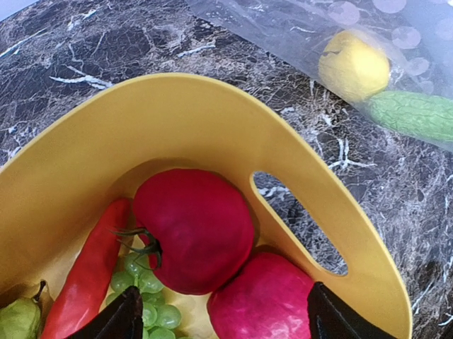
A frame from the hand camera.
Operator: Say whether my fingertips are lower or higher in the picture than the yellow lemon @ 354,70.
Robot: lower
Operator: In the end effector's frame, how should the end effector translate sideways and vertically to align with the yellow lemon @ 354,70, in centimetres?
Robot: right 11.8; up 9.5
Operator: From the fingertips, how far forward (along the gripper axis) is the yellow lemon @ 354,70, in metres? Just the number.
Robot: 0.142
